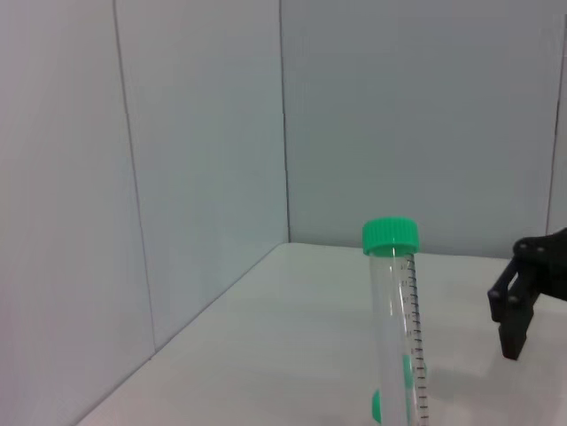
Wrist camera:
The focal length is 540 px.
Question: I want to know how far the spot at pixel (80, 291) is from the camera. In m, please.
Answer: ~0.464 m.

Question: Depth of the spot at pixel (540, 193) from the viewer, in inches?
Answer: ~30.6 in.

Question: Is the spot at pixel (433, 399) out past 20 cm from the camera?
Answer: Yep.

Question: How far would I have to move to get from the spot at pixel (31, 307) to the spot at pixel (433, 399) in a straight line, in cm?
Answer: ~34.5 cm.

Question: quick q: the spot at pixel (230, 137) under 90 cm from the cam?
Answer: Yep.

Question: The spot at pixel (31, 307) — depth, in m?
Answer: ~0.416 m.

